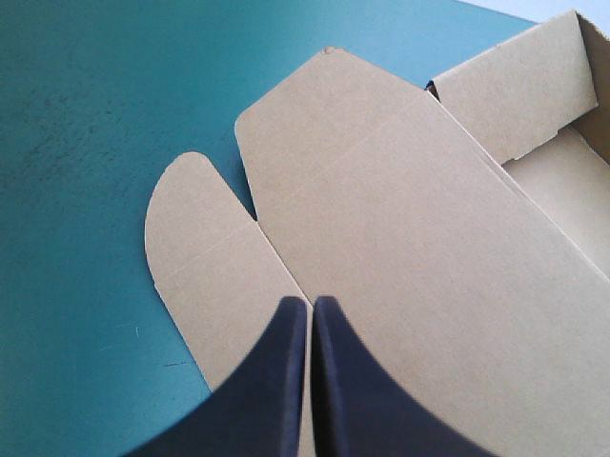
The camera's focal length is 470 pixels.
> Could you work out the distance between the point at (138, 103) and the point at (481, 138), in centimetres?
33.5cm
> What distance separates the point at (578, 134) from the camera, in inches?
20.0in
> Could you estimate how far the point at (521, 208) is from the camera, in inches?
14.0in
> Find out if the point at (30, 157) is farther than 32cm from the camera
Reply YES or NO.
YES
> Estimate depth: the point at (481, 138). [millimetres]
428mm
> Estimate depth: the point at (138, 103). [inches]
18.9in
